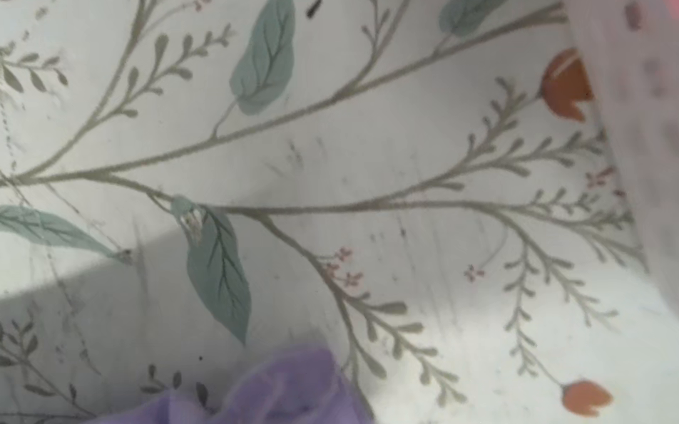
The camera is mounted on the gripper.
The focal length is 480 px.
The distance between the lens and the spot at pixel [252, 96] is 12 centimetres.
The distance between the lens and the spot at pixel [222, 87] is 12 centimetres.
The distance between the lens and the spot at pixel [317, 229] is 13 centimetres.
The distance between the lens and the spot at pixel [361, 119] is 13 centimetres.
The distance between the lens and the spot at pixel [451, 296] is 13 centimetres.
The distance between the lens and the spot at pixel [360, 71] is 13 centimetres.
